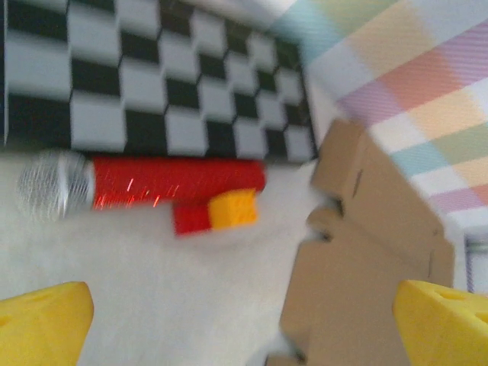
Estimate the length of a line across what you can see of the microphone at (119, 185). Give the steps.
Physical size ≈ 22.6 cm
Endpoints: (17, 185), (264, 185)
Size in pixels = 264 - 17 = 247 px
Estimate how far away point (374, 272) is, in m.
0.488
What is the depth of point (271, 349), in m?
0.342
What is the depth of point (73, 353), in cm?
8.5
